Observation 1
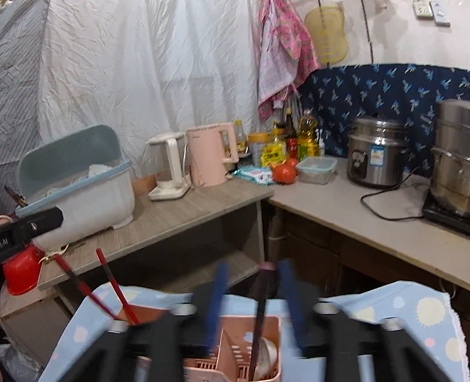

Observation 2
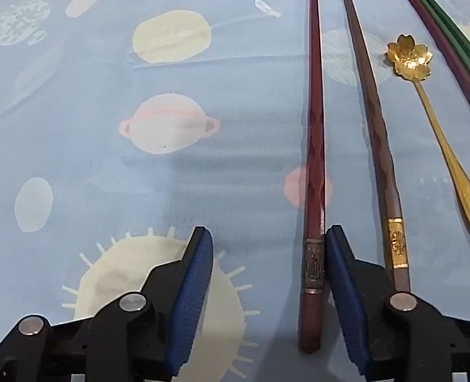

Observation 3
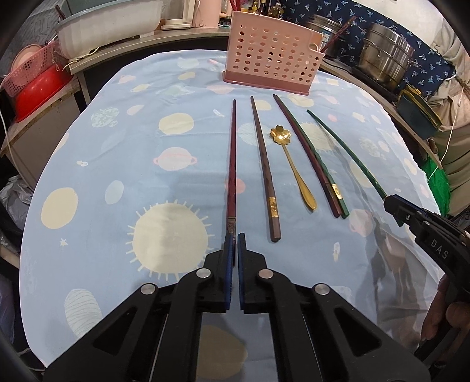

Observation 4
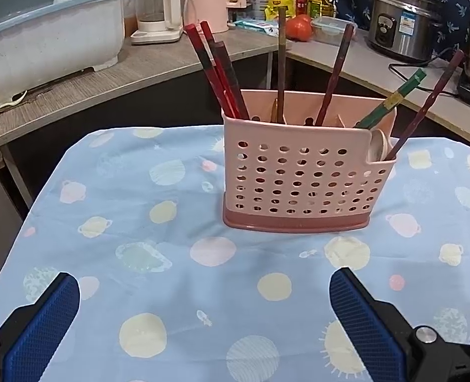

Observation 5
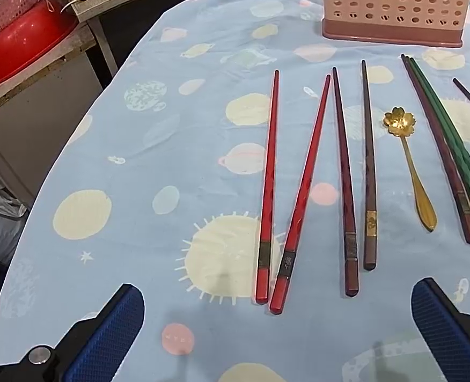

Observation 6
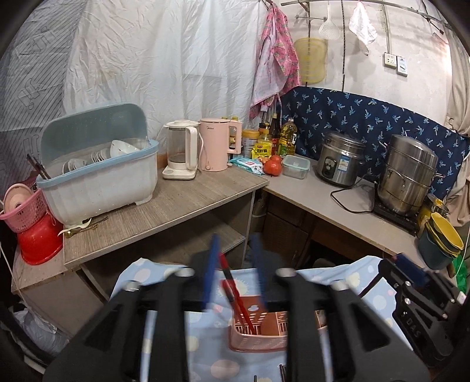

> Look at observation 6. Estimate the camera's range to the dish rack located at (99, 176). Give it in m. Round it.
0.38
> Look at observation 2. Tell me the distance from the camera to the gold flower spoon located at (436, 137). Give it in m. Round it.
0.15
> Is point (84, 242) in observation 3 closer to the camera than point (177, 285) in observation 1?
yes
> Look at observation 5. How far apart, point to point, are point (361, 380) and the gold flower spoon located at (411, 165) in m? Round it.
0.16
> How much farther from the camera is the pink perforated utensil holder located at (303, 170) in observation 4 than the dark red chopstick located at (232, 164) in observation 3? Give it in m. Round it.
0.11
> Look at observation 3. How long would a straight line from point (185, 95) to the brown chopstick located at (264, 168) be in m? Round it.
0.18
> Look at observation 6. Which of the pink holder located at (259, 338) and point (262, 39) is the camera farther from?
point (262, 39)
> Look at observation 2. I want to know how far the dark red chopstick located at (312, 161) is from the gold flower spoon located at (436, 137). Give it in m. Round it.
0.06
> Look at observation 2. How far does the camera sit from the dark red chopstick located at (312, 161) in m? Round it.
0.14
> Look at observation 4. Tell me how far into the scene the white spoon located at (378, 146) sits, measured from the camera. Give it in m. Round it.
0.32
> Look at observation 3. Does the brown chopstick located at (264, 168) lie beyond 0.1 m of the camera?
yes
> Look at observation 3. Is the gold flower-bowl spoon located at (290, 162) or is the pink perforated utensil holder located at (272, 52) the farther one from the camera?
pink perforated utensil holder
